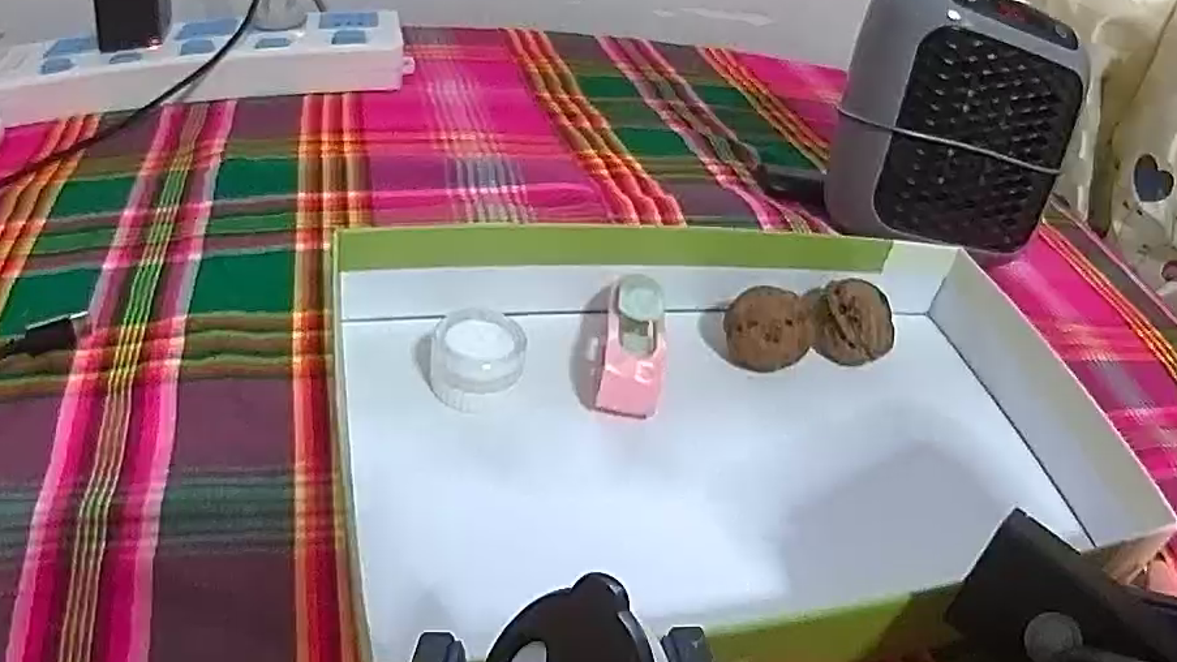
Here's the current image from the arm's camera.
Measure the width of the tub from the image. I need it in centimeters. Use a full sentence.
=> The physical width of the tub comes out to 3.2 centimetres.
From where this photo was taken, how far away is the tub (centimeters)? Use a full sentence.
=> The distance between the lens and the tub is 22.3 centimetres.
